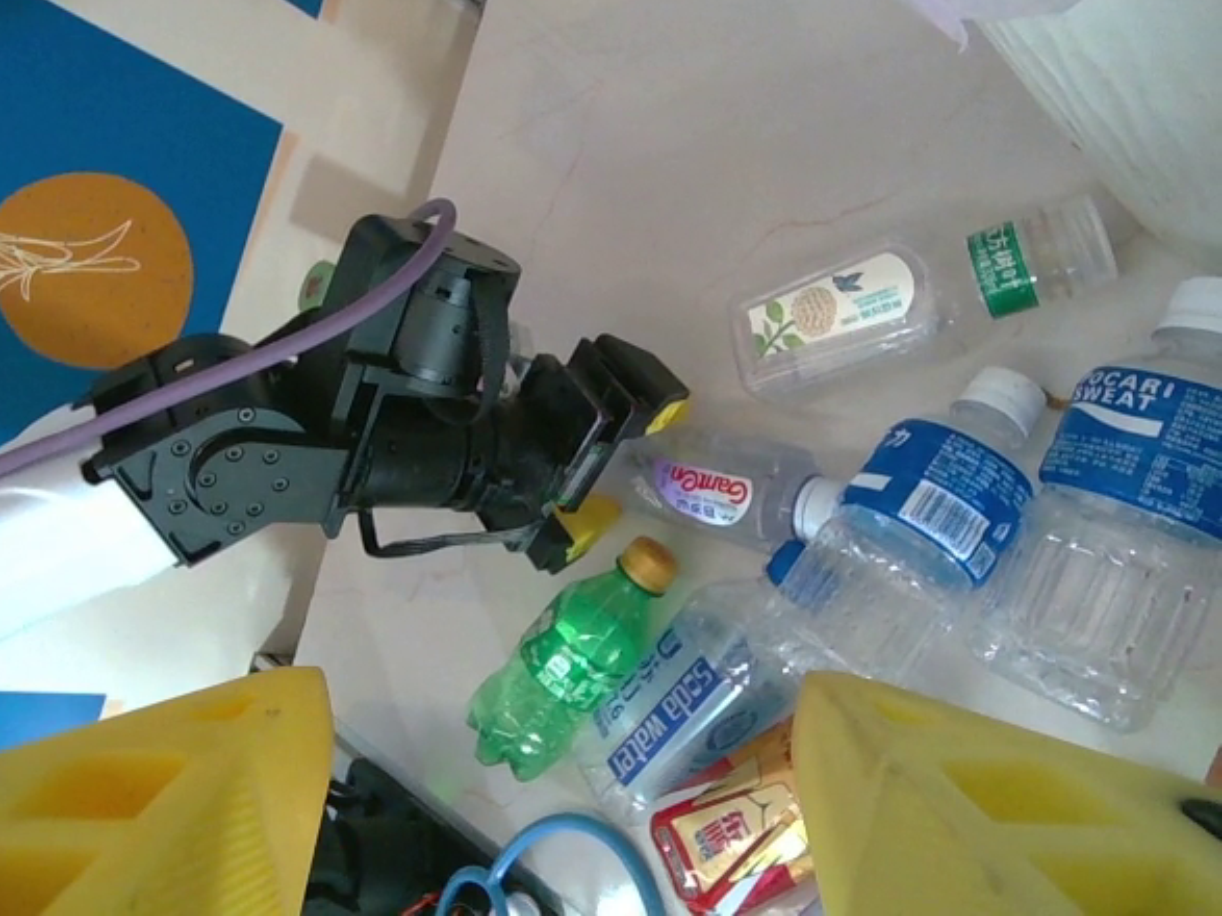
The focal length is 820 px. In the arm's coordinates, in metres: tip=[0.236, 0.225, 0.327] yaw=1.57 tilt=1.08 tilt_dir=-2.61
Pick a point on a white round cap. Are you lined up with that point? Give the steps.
White round cap: pixel (1002, 390)
Where the gripper would land if it went straight down: (1142, 742)
Error right in the image ≈ -0.013 m
Error up in the image ≈ 0.138 m
Image right, in the arm's axes = (cos(yaw), sin(yaw)) = (cos(1.57), sin(1.57)) = (0.001, 1.000)
Image up, in the arm's axes = (-sin(yaw), cos(yaw)) = (-1.000, 0.001)
Move = error right × image right + error up × image up = -0.013 × (0.001, 1.000) + 0.138 × (-1.000, 0.001) = (-0.138, -0.013) m
Target = tip + move = (0.236, 0.225) + (-0.138, -0.013) = (0.098, 0.212) m
Length of the move = √((-0.138)² + (-0.013)²) = 0.139 m
Lined up (within 0.02 m)? 0.139 ≥ 0.02, so no
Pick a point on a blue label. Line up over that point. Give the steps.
Blue label: pixel (1141, 431)
Where the gripper would land if it went straight down: (1142, 742)
Error right in the image ≈ 0.034 m
Error up in the image ≈ 0.096 m
Image right, in the arm's axes = (cos(yaw), sin(yaw)) = (cos(1.57), sin(1.57)) = (0.001, 1.000)
Image up, in the arm's axes = (-sin(yaw), cos(yaw)) = (-1.000, 0.001)
Move = error right × image right + error up × image up = 0.034 × (0.001, 1.000) + 0.096 × (-1.000, 0.001) = (-0.096, 0.034) m
Target = tip + move = (0.236, 0.225) + (-0.096, 0.034) = (0.140, 0.259) m
Length of the move = √((-0.096)² + 0.034²) = 0.102 m
Lined up before the move (within 0.02 m)? 0.102 ≥ 0.02, so no
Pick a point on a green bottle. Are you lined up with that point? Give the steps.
Green bottle: pixel (581, 650)
Where the gripper would land if it went straight down: (1142, 742)
Error right in the image ≈ -0.236 m
Error up in the image ≈ 0.048 m
Image right, in the arm's axes = (cos(yaw), sin(yaw)) = (cos(1.57), sin(1.57)) = (0.001, 1.000)
Image up, in the arm's axes = (-sin(yaw), cos(yaw)) = (-1.000, 0.001)
Move = error right × image right + error up × image up = -0.236 × (0.001, 1.000) + 0.048 × (-1.000, 0.001) = (-0.048, -0.236) m
Target = tip + move = (0.236, 0.225) + (-0.048, -0.236) = (0.188, -0.011) m
Length of the move = √((-0.048)² + (-0.236)²) = 0.241 m
Lined up (within 0.02 m)? 0.241 ≥ 0.02, so no
